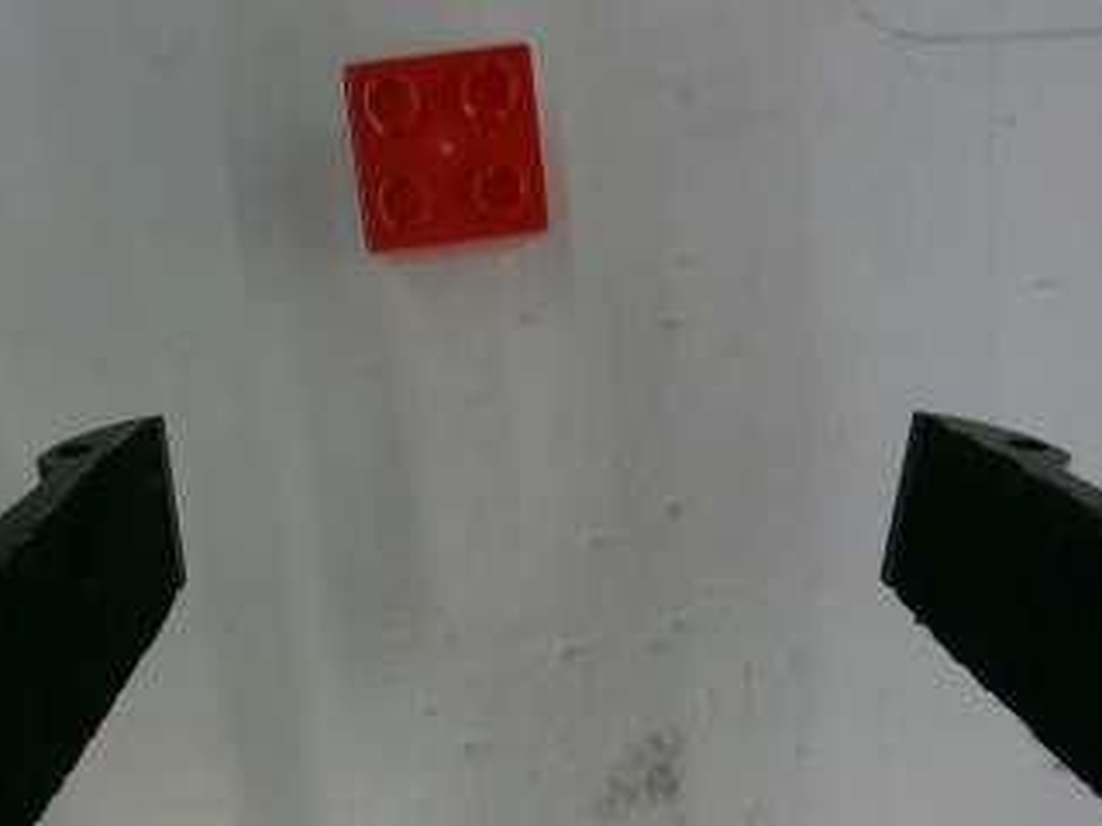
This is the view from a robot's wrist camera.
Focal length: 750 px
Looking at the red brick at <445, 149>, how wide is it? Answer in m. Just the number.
0.029

